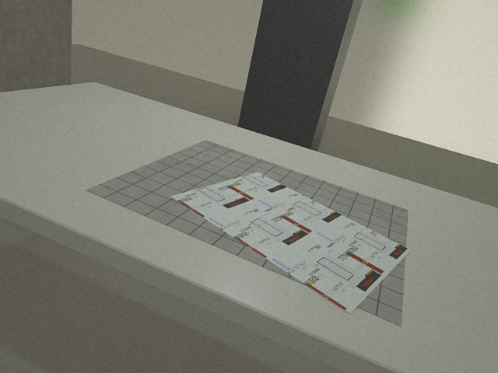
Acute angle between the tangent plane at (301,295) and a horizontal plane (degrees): 0
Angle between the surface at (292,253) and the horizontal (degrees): 0
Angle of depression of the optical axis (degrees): 24
